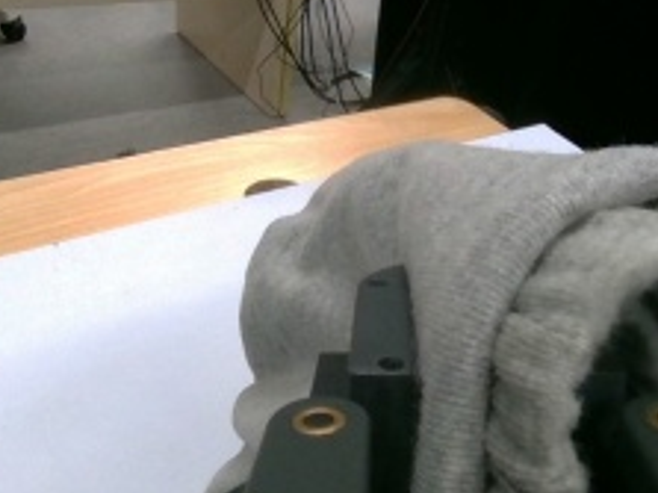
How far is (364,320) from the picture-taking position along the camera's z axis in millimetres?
92

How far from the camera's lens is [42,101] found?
1.647 m

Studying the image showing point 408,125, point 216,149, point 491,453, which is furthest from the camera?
point 408,125

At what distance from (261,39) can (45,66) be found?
1.917ft

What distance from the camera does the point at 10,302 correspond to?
31.6 cm

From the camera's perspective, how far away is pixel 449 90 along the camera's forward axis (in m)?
1.499

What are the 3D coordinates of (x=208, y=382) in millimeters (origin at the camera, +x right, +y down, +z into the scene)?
(-54, 62, 293)

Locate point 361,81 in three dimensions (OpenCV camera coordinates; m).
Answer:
(0.097, -0.470, 1.858)

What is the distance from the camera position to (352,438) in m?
0.069

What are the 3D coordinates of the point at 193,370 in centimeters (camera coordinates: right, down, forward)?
(-6.1, 5.7, 29.7)

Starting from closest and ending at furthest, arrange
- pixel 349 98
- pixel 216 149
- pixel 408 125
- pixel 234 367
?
1. pixel 234 367
2. pixel 216 149
3. pixel 408 125
4. pixel 349 98

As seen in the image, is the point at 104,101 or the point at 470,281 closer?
the point at 470,281

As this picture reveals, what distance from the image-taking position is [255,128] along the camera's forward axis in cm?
170.1

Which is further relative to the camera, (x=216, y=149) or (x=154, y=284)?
(x=216, y=149)

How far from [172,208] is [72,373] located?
15.5 cm

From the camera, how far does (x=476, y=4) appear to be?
1368 mm

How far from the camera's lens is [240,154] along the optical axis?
0.478 metres

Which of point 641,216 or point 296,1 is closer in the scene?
point 641,216

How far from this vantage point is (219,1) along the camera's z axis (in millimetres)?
1785

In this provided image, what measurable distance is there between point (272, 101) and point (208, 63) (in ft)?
1.041

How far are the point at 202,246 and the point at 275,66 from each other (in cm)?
139.5

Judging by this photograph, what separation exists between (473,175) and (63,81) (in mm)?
1831

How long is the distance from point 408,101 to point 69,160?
0.771 meters
